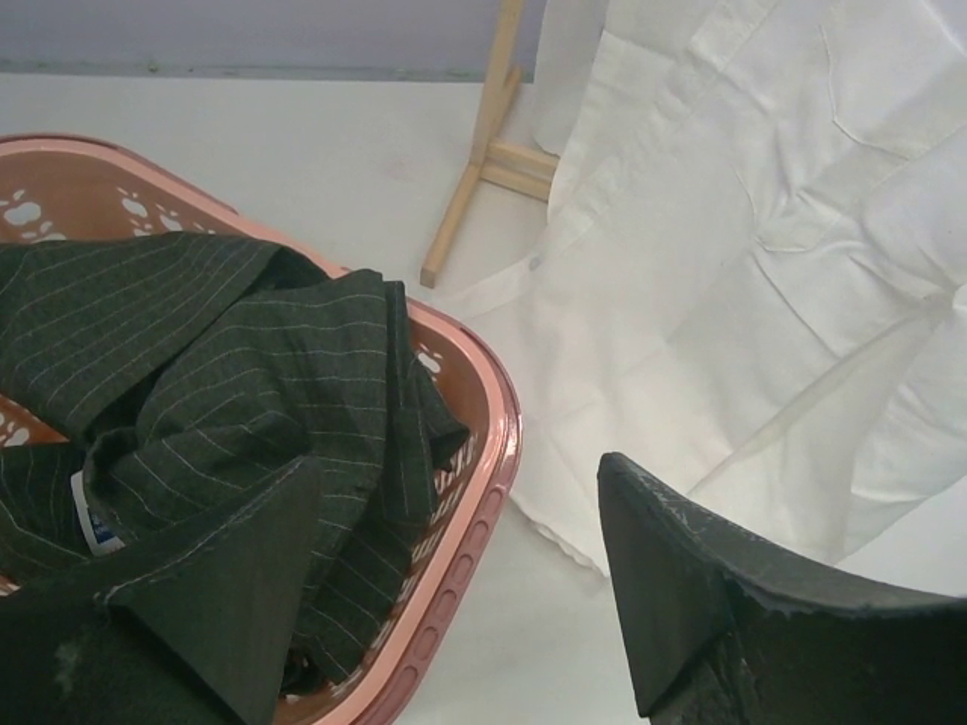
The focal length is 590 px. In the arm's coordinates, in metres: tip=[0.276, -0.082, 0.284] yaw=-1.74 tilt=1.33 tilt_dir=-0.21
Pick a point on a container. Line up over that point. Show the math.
Container: at (68, 188)
Where the gripper would land: (422, 552)
Offset right in the picture ≈ -0.186 m
Offset up in the picture ≈ 0.171 m
Picture right, in the arm's axes = (cos(yaw), sin(yaw)) = (cos(-1.74), sin(-1.74)) = (-0.168, -0.986)
Picture up, in the arm's axes = (-sin(yaw), cos(yaw)) = (0.986, -0.168)
Move = offset right · picture right + offset up · picture up = -0.186 · (-0.168, -0.986) + 0.171 · (0.986, -0.168) = (0.200, 0.155) m
Goal = tip + move = (0.276, -0.082) + (0.200, 0.155) = (0.476, 0.073) m
Distance to move = √(0.200² + 0.155²) = 0.253 m
Lined up before the move (within 0.02 m)? 0.253 ≥ 0.02, so no
